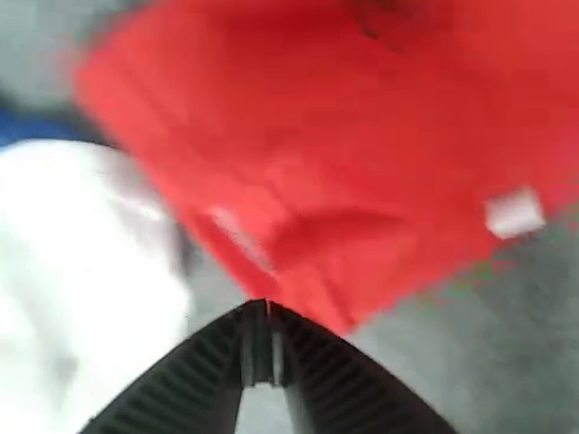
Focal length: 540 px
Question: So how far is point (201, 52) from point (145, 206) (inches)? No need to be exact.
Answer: Just about 2 in.

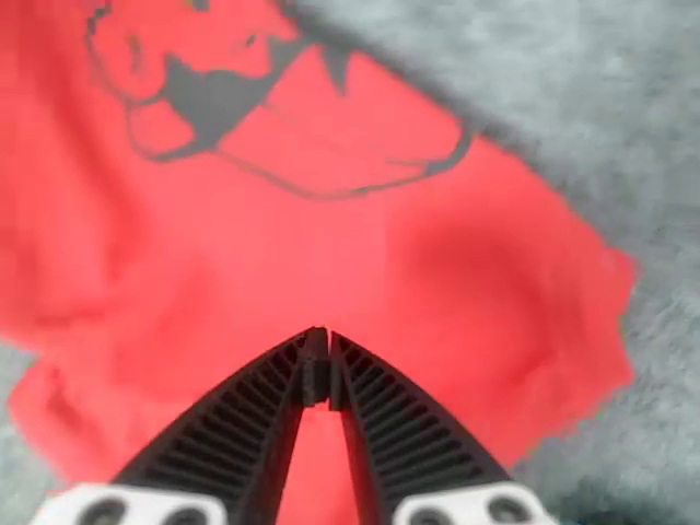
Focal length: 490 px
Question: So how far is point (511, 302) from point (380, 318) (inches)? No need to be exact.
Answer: Just about 2 in.

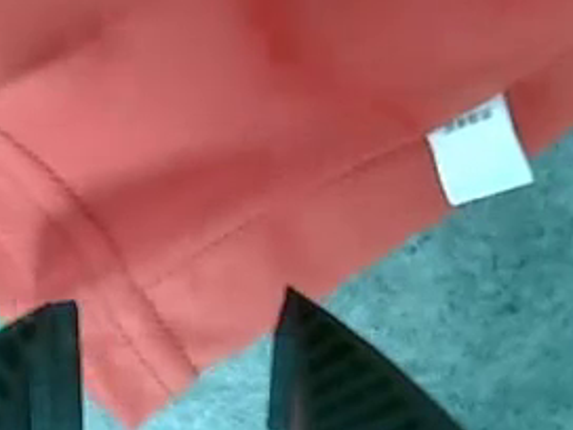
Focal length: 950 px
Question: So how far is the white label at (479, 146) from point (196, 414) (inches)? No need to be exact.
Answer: Just about 3 in.

